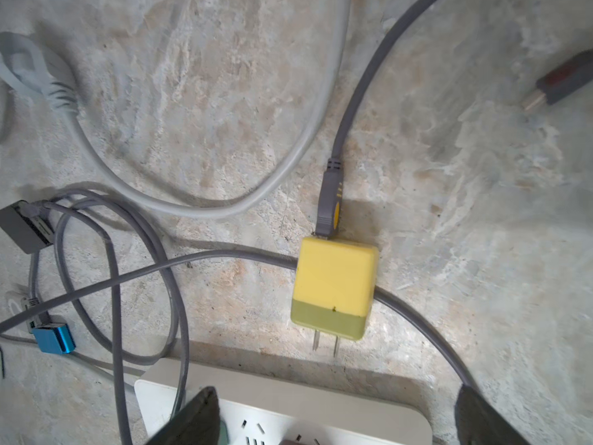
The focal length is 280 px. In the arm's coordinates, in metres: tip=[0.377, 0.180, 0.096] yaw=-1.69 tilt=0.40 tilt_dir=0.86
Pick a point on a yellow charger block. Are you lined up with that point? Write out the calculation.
Yellow charger block: pixel (335, 273)
Spot straight below the gripper: (369, 320)
Offset right in the image ≈ -0.019 m
Offset up in the image ≈ 0.021 m
Image right, in the arm's axes = (cos(yaw), sin(yaw)) = (cos(-1.69), sin(-1.69)) = (-0.119, -0.993)
Image up, in the arm's axes = (-sin(yaw), cos(yaw)) = (0.993, -0.119)
Move = offset right × image right + offset up × image up = -0.019 × (-0.119, -0.993) + 0.021 × (0.993, -0.119) = (0.023, 0.016) m
Target = tip + move = (0.377, 0.180) + (0.023, 0.016) = (0.400, 0.196) m
Length of the move = √(0.023² + 0.016²) = 0.028 m
Lined up (within 0.02 m)? 0.028 ≥ 0.02, so no
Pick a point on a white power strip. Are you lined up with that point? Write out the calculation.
White power strip: pixel (377, 435)
Spot straight below the gripper: (369, 320)
Offset right in the image ≈ 0.006 m
Offset up in the image ≈ -0.074 m
Image right, in the arm's axes = (cos(yaw), sin(yaw)) = (cos(-1.69), sin(-1.69)) = (-0.119, -0.993)
Image up, in the arm's axes = (-sin(yaw), cos(yaw)) = (0.993, -0.119)
Move = offset right × image right + offset up × image up = 0.006 × (-0.119, -0.993) + (-0.074) × (0.993, -0.119) = (-0.074, 0.003) m
Target = tip + move = (0.377, 0.180) + (-0.074, 0.003) = (0.303, 0.183) m
Length of the move = √((-0.074)² + 0.003²) = 0.074 m
Lined up (within 0.02 m)? 0.074 ≥ 0.02, so no
